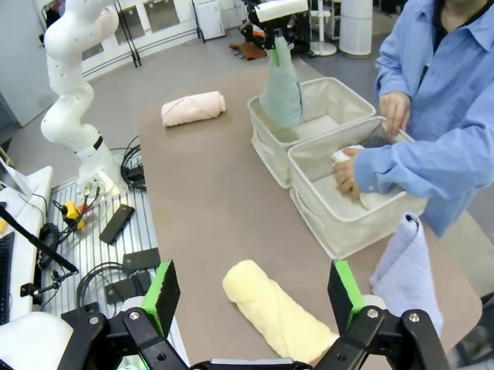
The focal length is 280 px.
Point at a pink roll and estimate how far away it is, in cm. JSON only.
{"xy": [186, 109], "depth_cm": 88.9}
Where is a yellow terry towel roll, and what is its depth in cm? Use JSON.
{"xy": [294, 333], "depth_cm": 40.4}
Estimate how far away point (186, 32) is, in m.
3.636
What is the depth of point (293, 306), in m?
0.443
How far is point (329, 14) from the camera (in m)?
2.649
